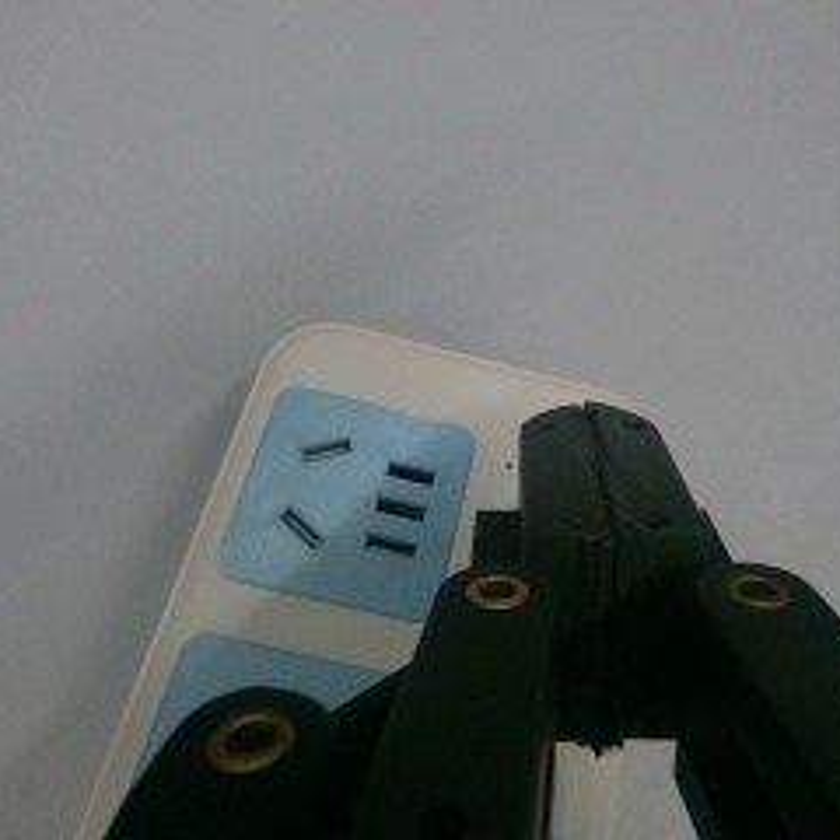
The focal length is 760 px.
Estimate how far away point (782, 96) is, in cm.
22.8
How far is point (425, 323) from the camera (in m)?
0.172
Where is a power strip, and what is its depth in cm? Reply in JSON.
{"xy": [369, 460], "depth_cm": 12.4}
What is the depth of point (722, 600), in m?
0.071
